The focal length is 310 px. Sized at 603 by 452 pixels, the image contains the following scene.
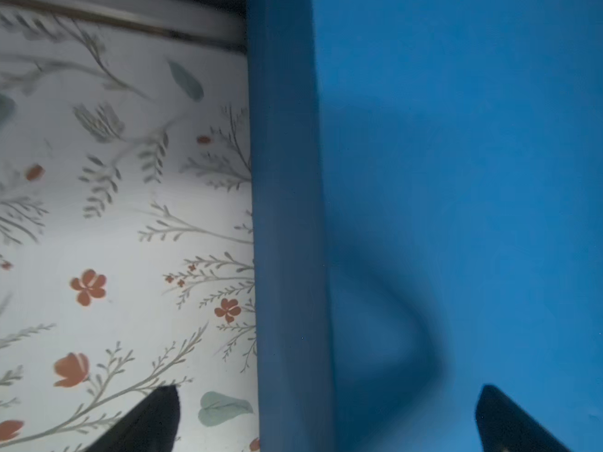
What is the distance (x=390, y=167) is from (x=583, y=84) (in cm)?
13.0

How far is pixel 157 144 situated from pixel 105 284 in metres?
0.081

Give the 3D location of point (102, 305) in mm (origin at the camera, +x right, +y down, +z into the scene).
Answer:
(-107, 41, 175)

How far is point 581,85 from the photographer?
14.4 cm

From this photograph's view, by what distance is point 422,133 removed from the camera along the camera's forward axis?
0.106m

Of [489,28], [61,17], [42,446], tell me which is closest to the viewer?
[489,28]

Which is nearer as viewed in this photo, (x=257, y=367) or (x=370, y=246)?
(x=370, y=246)

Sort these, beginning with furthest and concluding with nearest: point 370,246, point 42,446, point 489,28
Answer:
point 42,446
point 489,28
point 370,246

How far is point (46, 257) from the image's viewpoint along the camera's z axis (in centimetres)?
17.0

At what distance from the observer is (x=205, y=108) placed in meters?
0.206

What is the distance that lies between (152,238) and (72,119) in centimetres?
7.4

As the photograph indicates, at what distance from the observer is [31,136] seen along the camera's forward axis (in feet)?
0.571

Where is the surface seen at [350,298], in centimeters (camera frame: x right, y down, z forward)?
(1.5, 2.0, 9.1)

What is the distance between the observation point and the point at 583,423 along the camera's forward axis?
4.61 inches

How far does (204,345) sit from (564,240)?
0.193 meters

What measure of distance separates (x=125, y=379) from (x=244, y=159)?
0.452 ft

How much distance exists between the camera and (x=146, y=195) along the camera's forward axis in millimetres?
189

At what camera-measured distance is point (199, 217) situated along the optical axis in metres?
0.197

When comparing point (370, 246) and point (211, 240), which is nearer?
point (370, 246)

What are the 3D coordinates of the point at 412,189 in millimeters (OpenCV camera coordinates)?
(38, -12, 103)

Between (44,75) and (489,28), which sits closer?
(489,28)

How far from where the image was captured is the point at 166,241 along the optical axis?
19.0cm

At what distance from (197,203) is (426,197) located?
0.143m
